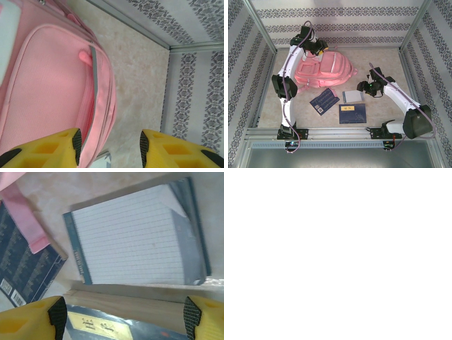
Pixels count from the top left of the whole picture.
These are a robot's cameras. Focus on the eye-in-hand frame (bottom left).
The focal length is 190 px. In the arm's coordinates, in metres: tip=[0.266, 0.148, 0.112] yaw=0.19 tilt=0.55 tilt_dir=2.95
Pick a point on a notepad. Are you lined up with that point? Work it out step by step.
Notepad: at (133, 237)
Spot straight below the gripper: (174, 250)
Error right in the image: about -0.041 m
Error up in the image: about 0.007 m
Image right, in the arm's axes = (cos(yaw), sin(yaw)) = (cos(0.19), sin(0.19)) = (0.982, 0.189)
Image up, in the arm's axes = (-sin(yaw), cos(yaw)) = (-0.189, 0.982)
Move = error right * image right + error up * image up = -0.041 * (0.982, 0.189) + 0.007 * (-0.189, 0.982) = (-0.042, -0.001) m
Target = tip + move = (0.266, 0.148) + (-0.042, -0.001) = (0.224, 0.147) m
Length of the move = sqrt((-0.042)^2 + (-0.001)^2) = 0.042 m
Lined up (within 0.02 m)? 0.042 >= 0.02, so no
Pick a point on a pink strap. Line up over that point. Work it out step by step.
Pink strap: at (24, 218)
Spot straight below the gripper: (174, 250)
Error right in the image: about -0.209 m
Error up in the image: about 0.015 m
Image right, in the arm's axes = (cos(yaw), sin(yaw)) = (cos(0.19), sin(0.19)) = (0.982, 0.189)
Image up, in the arm's axes = (-sin(yaw), cos(yaw)) = (-0.189, 0.982)
Move = error right * image right + error up * image up = -0.209 * (0.982, 0.189) + 0.015 * (-0.189, 0.982) = (-0.208, -0.025) m
Target = tip + move = (0.266, 0.148) + (-0.208, -0.025) = (0.058, 0.123) m
Length of the move = sqrt((-0.208)^2 + (-0.025)^2) = 0.209 m
Already lined up (within 0.02 m)? 0.209 >= 0.02, so no
